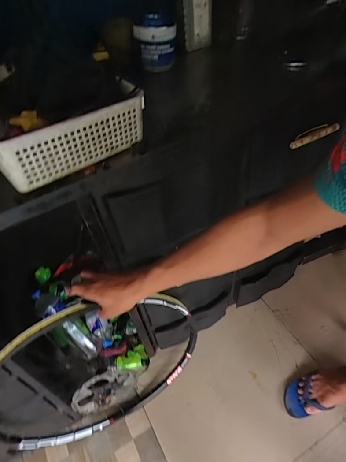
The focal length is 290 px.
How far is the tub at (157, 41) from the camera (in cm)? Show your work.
Edge pixels: (154, 12), (154, 72)
Actual size ≈ 15.1 cm
Size in pixels = 72 − 12 = 60 px
Depth = focal length × actual size / size in pixels = 290 × 15.1 / 60 = 73.0 cm
